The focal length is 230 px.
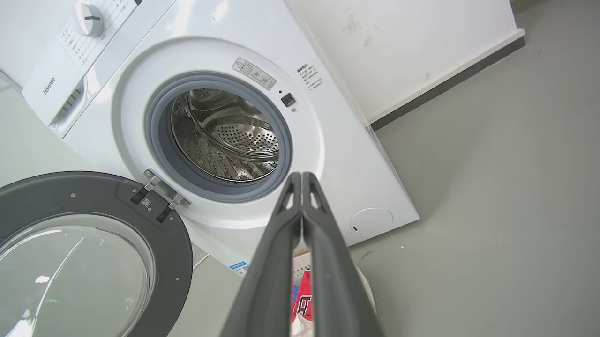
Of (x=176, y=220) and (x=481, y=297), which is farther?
(x=176, y=220)

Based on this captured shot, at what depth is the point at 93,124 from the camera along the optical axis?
503 millimetres

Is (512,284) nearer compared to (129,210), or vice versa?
(512,284)

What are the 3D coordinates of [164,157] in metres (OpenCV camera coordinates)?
(-0.332, -0.020, 0.572)

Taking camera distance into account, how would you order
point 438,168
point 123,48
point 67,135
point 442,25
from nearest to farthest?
point 123,48, point 67,135, point 438,168, point 442,25

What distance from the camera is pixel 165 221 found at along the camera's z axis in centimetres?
58.6

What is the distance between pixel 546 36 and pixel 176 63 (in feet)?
4.263

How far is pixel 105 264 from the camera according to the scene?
48.5 centimetres

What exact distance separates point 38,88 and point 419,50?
1.184 metres

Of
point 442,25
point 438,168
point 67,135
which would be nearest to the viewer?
point 67,135

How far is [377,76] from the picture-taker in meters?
0.994

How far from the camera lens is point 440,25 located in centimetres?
86.5

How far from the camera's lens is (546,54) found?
77.0 cm

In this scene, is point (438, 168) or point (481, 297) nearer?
point (481, 297)

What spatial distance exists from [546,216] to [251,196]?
0.665 meters

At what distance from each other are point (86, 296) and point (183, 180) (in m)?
0.311

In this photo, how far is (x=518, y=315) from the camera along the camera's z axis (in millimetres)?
384

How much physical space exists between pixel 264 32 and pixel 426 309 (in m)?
0.636

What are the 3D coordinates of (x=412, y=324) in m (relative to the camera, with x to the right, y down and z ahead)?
(0.244, 0.338, 0.478)

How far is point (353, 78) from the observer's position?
3.326 feet

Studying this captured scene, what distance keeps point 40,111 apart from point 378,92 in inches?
43.38

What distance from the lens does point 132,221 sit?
1.749 feet

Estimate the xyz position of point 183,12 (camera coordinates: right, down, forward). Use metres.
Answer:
(-0.191, -0.255, 0.378)
